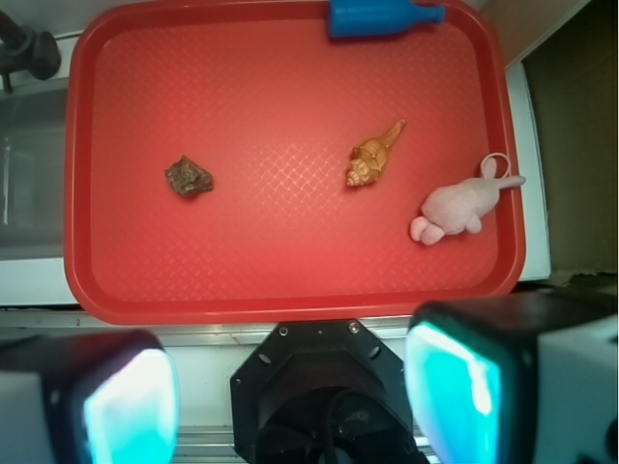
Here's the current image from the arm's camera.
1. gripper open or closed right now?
open, fingers wide apart
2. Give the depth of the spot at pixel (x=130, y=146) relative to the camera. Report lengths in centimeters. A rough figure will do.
29 cm
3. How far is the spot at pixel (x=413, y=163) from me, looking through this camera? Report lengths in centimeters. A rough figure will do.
29 cm
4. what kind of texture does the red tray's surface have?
a fine crosshatch, diamond-like pattern
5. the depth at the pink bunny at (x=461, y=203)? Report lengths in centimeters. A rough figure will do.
25 cm
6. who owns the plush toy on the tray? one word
Unknown
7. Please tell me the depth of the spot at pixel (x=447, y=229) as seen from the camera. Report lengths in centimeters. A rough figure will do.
26 cm
